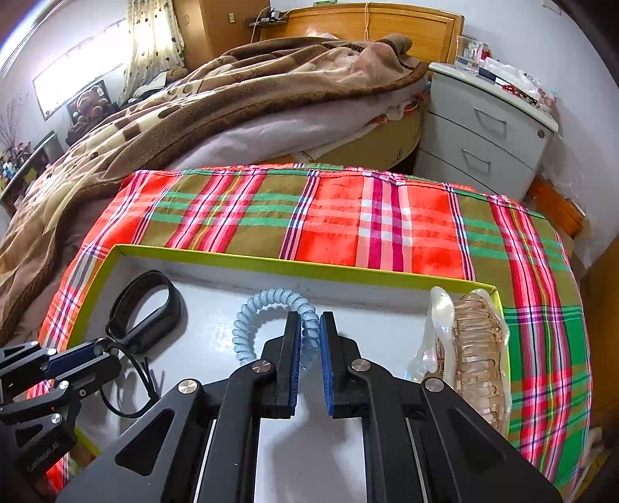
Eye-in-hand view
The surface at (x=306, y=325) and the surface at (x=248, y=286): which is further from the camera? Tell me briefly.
The surface at (x=248, y=286) lies farther out.
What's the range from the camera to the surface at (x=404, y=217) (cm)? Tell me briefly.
17.8 cm from the camera.
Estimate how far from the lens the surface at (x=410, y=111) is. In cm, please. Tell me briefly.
The depth is 57.3 cm.
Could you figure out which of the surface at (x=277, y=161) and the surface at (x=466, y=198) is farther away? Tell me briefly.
I think the surface at (x=277, y=161).
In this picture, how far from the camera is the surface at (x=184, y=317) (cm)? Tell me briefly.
The depth is 14.3 cm.
